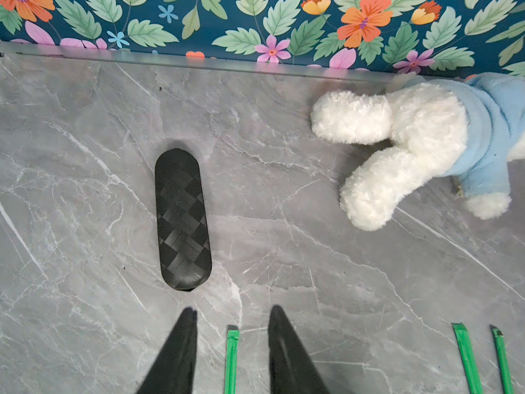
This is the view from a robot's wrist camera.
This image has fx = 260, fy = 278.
Camera view: the blue sweater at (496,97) left or right of the gripper?
Right

What is the remaining forward travel for the fingers to reach the blue sweater? Roughly is fine.
About 25 cm

